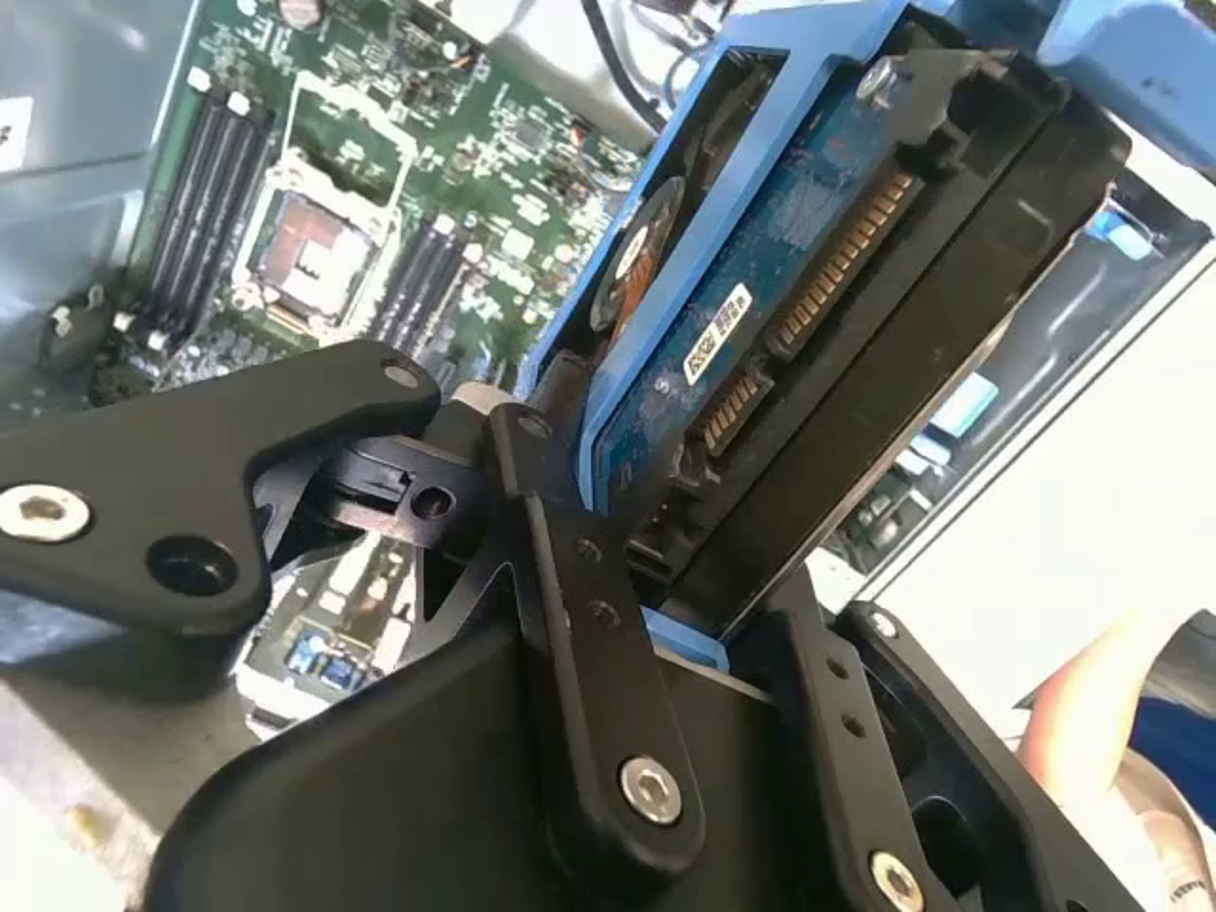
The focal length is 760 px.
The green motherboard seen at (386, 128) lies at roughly 15.7 inches from the camera.
